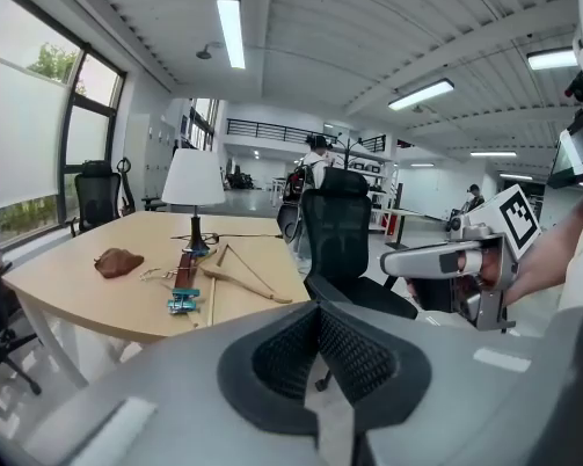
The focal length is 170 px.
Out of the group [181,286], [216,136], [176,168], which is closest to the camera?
[181,286]

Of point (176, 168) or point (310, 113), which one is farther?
point (310, 113)

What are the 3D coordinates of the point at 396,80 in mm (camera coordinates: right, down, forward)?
(1445, -2165, 1652)

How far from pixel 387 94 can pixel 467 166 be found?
4087 millimetres

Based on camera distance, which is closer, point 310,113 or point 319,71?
point 319,71

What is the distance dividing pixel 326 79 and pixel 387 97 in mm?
1175

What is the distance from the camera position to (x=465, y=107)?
5.344ft

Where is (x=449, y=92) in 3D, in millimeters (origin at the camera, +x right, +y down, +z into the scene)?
(2334, -2113, 1485)

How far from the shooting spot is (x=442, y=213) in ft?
14.147

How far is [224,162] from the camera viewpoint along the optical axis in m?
5.542

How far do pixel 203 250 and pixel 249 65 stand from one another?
10.136 feet

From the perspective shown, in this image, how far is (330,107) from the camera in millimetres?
3161

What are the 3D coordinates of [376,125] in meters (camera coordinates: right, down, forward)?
(1.959, -2.537, 3.357)

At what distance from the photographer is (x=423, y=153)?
414.1cm

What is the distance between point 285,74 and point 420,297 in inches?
135.69

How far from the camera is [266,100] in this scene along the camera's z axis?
9.817 ft

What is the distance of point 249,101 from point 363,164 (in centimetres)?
280.3

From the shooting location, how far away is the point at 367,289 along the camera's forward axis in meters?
1.013

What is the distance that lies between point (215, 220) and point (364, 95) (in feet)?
10.670

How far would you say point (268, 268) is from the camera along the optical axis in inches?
23.02

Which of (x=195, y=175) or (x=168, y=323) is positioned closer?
(x=168, y=323)

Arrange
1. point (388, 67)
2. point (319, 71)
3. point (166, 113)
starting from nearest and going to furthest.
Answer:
1. point (388, 67)
2. point (319, 71)
3. point (166, 113)

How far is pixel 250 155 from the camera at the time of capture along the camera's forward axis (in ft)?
18.098
